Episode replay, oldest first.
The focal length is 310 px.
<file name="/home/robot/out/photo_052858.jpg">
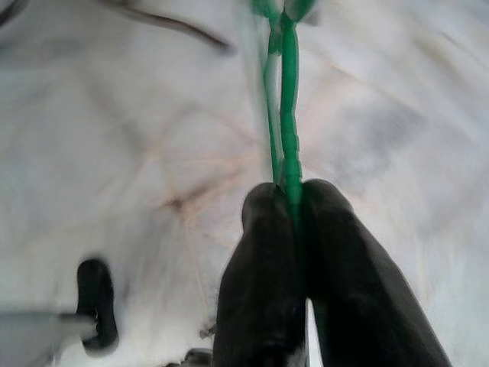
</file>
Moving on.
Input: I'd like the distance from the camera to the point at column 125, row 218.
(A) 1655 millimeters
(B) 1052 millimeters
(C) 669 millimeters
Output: (C)
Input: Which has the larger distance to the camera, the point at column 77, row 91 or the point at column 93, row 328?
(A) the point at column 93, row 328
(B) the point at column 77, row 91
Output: (B)
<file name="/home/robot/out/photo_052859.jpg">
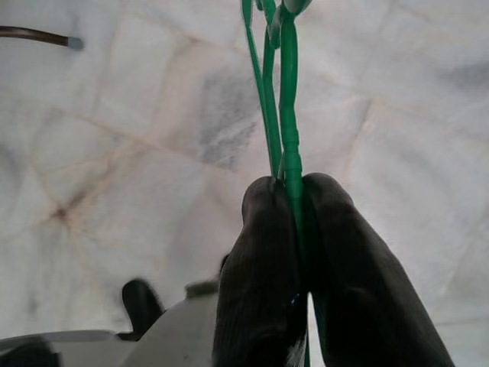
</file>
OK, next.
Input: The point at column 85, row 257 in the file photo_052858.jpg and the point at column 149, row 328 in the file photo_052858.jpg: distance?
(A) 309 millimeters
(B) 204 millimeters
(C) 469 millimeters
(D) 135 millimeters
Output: (B)
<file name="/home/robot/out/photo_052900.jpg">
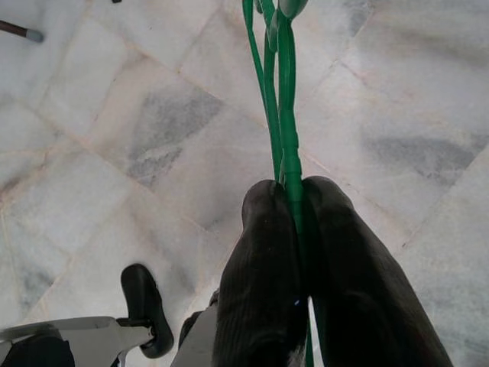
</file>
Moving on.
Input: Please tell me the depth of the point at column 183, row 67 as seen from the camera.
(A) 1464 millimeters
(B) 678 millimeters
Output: (B)
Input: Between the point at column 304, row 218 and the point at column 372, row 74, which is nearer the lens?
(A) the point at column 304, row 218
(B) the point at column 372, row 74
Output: (A)
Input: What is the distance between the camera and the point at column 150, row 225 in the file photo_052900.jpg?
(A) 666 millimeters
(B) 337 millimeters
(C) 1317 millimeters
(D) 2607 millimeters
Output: (A)
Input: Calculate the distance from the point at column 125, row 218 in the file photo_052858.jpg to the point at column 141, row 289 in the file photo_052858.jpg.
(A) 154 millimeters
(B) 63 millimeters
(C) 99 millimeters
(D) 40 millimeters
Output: (A)
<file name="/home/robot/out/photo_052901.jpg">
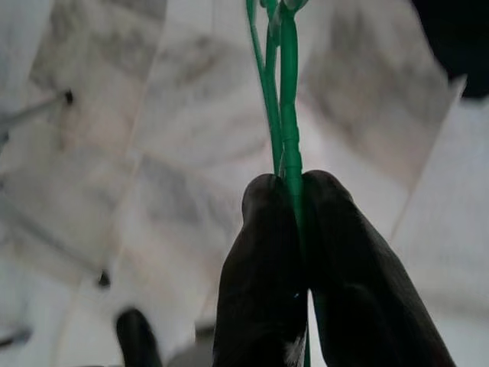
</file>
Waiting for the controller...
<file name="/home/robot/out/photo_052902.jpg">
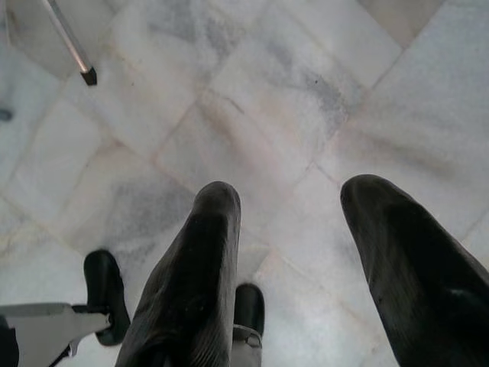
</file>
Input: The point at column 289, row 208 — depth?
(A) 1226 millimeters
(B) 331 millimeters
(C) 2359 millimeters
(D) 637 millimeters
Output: (D)
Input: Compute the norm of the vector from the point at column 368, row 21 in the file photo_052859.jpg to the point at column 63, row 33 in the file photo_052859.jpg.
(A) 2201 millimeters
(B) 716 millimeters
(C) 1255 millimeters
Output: (B)
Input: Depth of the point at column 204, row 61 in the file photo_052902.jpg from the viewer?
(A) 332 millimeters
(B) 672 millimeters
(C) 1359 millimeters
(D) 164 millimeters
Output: (B)
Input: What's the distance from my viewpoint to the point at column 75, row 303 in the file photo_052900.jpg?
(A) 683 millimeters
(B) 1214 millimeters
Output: (A)
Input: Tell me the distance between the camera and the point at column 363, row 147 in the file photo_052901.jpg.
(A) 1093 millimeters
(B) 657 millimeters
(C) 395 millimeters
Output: (B)
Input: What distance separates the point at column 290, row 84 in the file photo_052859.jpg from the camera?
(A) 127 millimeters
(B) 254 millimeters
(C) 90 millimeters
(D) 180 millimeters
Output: (C)
